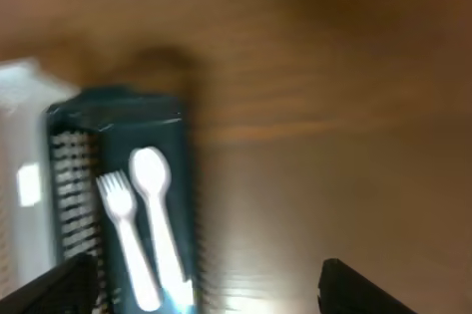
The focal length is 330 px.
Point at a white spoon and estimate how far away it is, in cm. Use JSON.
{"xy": [148, 162], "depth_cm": 35.2}
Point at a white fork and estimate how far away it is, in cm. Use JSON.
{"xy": [120, 203], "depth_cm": 35.8}
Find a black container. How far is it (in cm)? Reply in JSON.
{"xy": [113, 121], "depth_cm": 34.7}
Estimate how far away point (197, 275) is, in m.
0.36
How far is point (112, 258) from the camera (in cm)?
36.6
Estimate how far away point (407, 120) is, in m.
0.32
